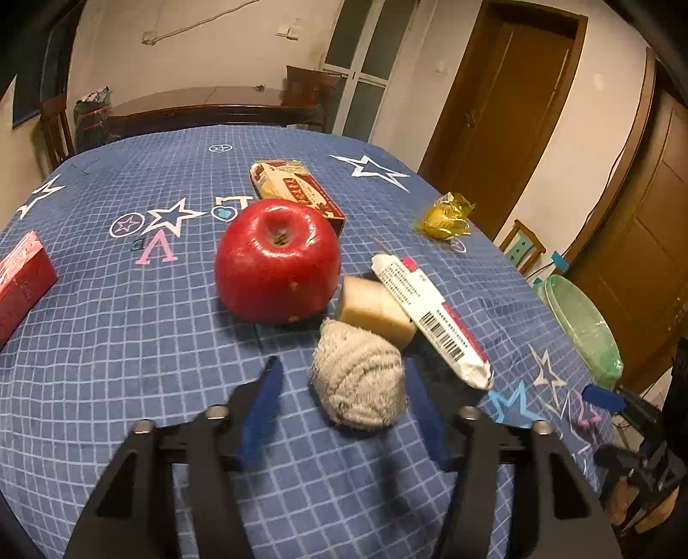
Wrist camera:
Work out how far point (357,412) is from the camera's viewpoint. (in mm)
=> Somewhere near 116mm.
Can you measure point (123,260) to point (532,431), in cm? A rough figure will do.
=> About 27cm apart.
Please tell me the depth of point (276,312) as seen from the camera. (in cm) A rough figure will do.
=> 14cm, roughly.
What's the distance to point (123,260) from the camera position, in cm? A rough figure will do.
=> Approximately 16cm.
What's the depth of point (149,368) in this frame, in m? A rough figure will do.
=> Point (149,368) sits about 0.12m away.
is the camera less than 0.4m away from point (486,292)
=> yes
